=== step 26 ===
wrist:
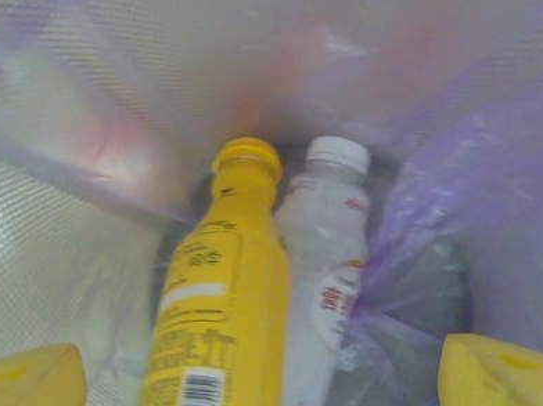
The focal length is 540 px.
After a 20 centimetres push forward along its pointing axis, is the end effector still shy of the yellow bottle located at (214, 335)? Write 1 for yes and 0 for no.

0

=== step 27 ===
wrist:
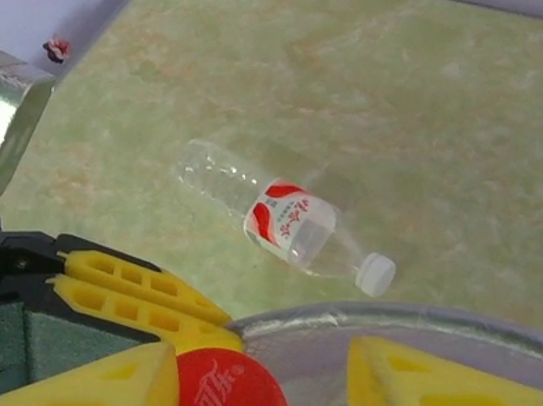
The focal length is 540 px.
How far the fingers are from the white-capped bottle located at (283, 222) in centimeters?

34.8 centimetres

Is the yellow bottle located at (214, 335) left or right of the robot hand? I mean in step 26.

left

